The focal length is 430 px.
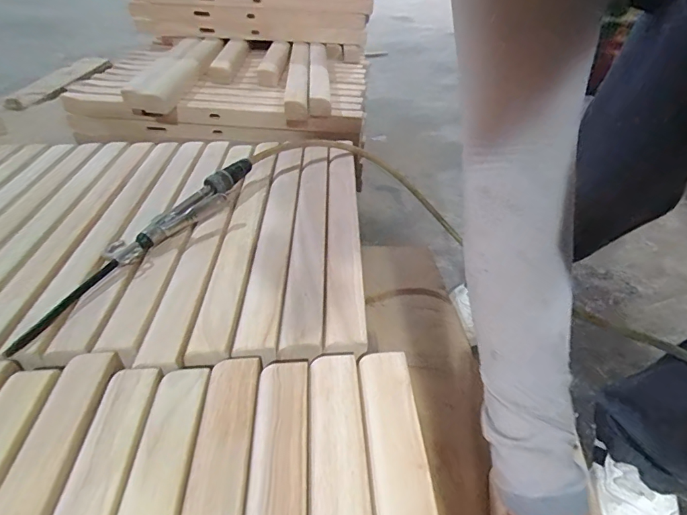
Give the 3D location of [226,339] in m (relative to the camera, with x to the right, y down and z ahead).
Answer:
(-0.102, 0.071, 0.369)

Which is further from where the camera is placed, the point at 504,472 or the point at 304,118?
the point at 304,118

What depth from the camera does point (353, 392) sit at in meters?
0.325

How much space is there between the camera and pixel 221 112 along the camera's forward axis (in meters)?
0.780

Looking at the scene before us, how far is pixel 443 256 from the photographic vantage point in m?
0.892

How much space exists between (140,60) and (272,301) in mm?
759

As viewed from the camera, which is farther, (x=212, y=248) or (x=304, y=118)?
(x=304, y=118)

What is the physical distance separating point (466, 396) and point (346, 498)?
324 millimetres

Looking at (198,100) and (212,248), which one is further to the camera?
(198,100)

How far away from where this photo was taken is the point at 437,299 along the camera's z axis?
66.4 cm

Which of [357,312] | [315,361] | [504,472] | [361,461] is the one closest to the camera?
[504,472]

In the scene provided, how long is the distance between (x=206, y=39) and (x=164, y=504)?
3.316ft

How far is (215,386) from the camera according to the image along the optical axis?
0.329 m

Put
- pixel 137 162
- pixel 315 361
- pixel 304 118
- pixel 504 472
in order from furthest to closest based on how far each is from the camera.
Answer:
pixel 304 118 → pixel 137 162 → pixel 315 361 → pixel 504 472

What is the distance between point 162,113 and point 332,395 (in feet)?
2.138

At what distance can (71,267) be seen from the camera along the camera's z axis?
44.9 cm

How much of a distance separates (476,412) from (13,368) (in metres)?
0.482

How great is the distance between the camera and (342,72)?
0.987m

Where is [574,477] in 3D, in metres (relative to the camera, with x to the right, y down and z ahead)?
(0.131, 0.124, 0.240)

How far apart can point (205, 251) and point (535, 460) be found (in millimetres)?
365

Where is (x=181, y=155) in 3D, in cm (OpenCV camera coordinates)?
(-24.8, -15.6, 65.0)

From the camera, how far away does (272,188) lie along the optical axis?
0.575 metres

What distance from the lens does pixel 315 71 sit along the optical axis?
885mm
